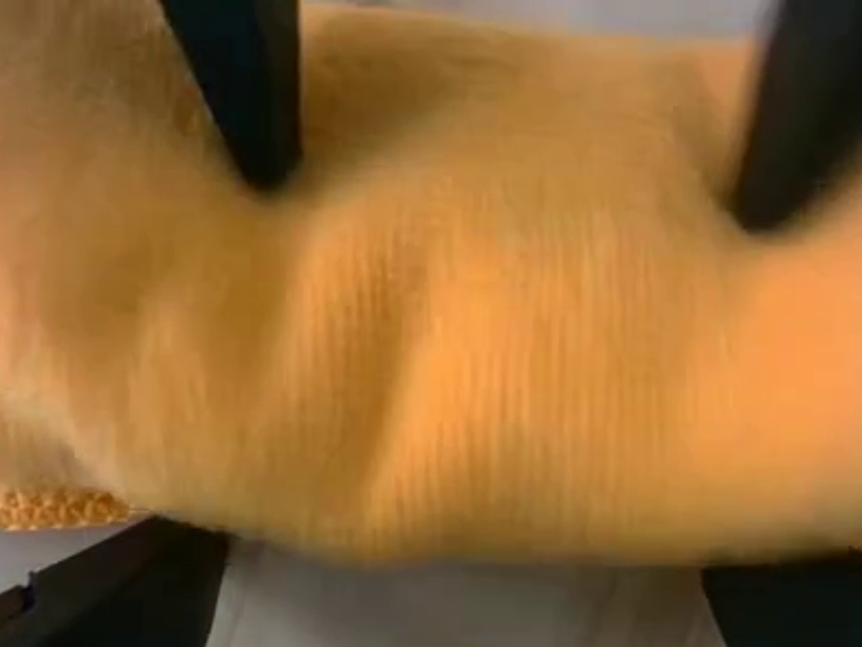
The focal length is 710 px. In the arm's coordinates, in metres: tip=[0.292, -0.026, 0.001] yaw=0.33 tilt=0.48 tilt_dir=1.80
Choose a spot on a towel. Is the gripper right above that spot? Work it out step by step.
Towel: at (467, 353)
Where the gripper would land: (463, 527)
Offset right in the image ≈ -0.005 m
Offset up in the image ≈ 0.019 m
Image right, in the arm's axes = (cos(yaw), sin(yaw)) = (cos(0.33), sin(0.33)) = (0.946, 0.324)
Image up, in the arm's axes = (-sin(yaw), cos(yaw)) = (-0.324, 0.946)
Move = offset right × image right + offset up × image up = -0.005 × (0.946, 0.324) + 0.019 × (-0.324, 0.946) = (-0.011, 0.016) m
Target = tip + move = (0.292, -0.026) + (-0.011, 0.016) = (0.281, -0.010) m
Distance to move = √((-0.011)² + 0.016²) = 0.019 m
Lined up (within 0.02 m)? 0.019 < 0.02, so yes
